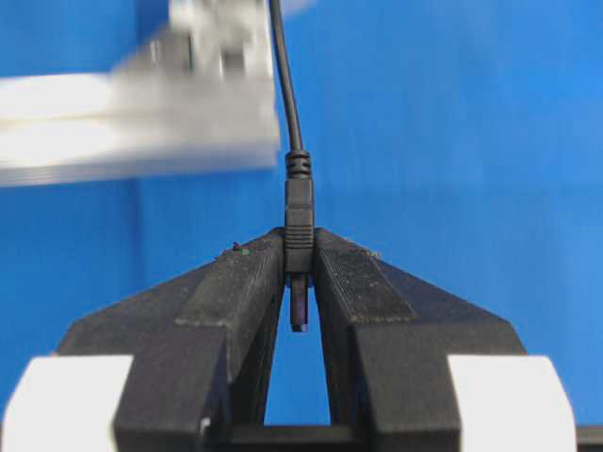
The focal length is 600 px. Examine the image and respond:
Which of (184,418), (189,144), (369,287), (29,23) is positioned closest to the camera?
(184,418)

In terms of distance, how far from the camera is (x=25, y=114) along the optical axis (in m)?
0.21

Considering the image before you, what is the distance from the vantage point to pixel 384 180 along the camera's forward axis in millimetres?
244

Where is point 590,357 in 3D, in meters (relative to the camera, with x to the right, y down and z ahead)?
(0.118, 0.053, 0.235)

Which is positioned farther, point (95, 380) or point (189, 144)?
point (189, 144)

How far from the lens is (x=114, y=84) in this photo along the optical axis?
0.684 ft

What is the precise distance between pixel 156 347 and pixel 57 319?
15.8cm

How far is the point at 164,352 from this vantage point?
71 mm

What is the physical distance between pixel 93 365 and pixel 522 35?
261mm

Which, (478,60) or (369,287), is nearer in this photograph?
(369,287)

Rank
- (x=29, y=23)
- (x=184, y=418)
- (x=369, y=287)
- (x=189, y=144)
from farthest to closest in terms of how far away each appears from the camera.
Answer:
(x=29, y=23), (x=189, y=144), (x=369, y=287), (x=184, y=418)

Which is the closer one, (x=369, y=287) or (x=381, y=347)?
(x=381, y=347)

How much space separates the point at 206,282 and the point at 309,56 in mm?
178

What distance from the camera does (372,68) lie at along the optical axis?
0.26 m

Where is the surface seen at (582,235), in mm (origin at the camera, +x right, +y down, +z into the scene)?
(121, 6, 248)

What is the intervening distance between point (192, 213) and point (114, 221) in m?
0.03

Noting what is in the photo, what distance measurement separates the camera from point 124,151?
0.691ft

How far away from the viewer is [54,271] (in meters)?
0.22

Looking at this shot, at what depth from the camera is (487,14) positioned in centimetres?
27.4

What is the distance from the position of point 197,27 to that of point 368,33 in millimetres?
86

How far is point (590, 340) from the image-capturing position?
23.7 centimetres

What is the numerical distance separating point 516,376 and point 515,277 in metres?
0.18

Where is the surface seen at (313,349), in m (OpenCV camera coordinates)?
(0.008, 0.047, 0.222)
